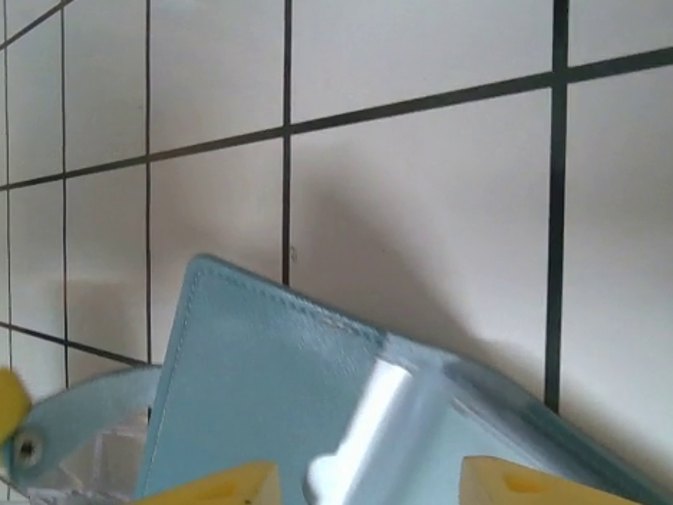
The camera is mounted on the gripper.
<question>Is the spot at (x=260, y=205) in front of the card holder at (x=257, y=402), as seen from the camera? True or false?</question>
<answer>False.</answer>
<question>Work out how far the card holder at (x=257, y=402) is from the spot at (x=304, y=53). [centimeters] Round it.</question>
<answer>12 centimeters.</answer>
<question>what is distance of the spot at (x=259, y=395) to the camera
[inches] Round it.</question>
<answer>6 inches.</answer>
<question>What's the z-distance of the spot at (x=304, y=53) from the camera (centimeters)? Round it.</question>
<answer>20 centimeters.</answer>
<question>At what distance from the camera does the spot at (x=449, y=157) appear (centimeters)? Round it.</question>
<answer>16 centimeters.</answer>
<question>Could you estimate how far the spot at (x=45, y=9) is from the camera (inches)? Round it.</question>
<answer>14 inches.</answer>
